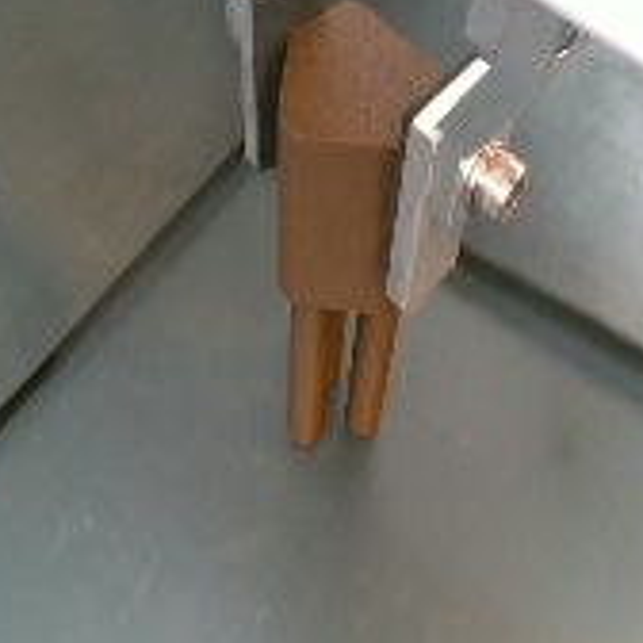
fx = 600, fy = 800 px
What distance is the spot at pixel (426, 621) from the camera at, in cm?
Maybe 17.6 cm.
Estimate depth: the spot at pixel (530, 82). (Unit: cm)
The spot at pixel (530, 82) sits about 10.0 cm away.
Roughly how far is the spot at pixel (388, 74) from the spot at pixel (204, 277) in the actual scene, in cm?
Around 12.3 cm.
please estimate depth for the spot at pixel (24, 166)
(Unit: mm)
Around 207 mm.
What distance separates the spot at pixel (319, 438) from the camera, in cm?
Roughly 19.9 cm from the viewpoint.
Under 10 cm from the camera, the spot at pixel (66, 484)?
nope
